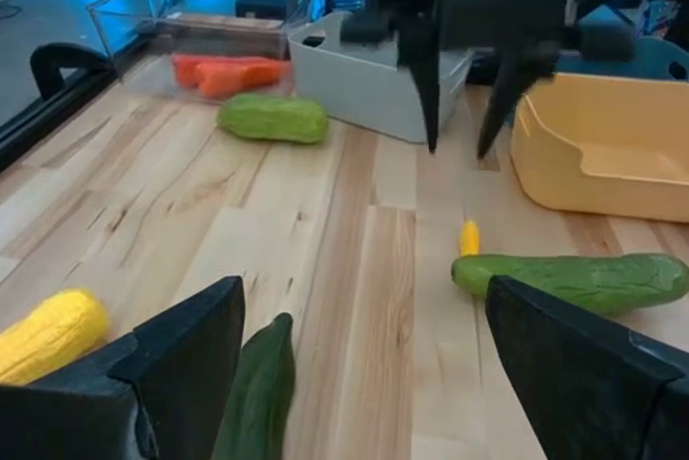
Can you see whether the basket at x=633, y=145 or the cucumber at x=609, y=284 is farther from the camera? The basket, it's more distant.
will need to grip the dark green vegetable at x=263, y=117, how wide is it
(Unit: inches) I'd estimate 2 inches.
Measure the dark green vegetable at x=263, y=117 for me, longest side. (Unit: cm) Looks like 12 centimeters.
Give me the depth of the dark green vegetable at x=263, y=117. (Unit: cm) 46 centimeters.
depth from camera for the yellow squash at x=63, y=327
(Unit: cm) About 26 centimeters from the camera.
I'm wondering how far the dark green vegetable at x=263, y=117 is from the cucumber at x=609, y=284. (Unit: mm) Around 342 millimeters.
